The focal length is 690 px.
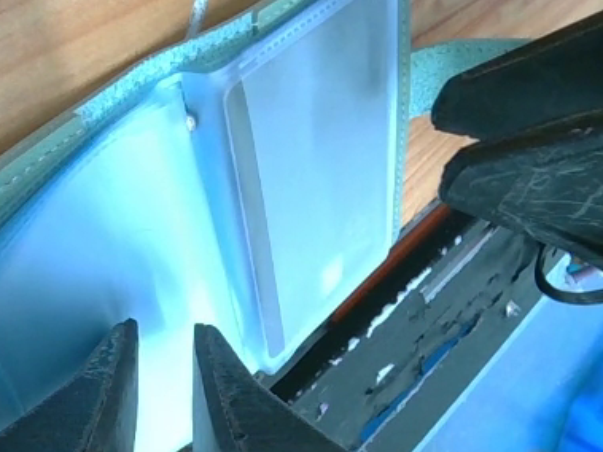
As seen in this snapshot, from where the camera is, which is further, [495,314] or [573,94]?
[495,314]

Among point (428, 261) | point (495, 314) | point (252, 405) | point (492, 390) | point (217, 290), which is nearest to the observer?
point (252, 405)

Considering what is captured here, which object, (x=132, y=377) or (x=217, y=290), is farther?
(x=217, y=290)

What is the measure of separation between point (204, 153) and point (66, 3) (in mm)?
41

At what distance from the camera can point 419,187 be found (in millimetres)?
245

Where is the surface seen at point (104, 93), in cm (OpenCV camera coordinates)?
(-3.6, -2.4, 12.1)

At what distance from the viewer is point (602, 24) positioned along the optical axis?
166 mm

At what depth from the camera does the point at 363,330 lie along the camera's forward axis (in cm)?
26.1

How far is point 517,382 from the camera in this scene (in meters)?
0.483

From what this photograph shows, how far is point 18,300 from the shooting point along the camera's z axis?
0.380 feet

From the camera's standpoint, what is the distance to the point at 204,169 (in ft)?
0.468

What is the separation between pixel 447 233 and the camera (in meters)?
0.294

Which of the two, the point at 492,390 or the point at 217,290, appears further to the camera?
the point at 492,390

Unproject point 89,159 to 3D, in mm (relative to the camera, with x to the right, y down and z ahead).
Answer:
(-38, -12, 119)

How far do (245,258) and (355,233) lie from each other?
4.5cm

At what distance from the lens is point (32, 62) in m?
0.110

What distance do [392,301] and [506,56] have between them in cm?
11.8

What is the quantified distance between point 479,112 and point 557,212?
0.120 ft

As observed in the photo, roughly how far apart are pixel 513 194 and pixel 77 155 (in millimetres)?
90

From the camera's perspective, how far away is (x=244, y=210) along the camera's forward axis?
15.2 cm

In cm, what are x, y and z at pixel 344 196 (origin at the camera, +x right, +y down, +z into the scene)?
(1.0, -0.7, 18.4)

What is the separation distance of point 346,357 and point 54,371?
0.143 metres

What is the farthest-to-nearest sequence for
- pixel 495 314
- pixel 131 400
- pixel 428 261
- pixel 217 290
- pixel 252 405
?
pixel 495 314 → pixel 428 261 → pixel 217 290 → pixel 131 400 → pixel 252 405
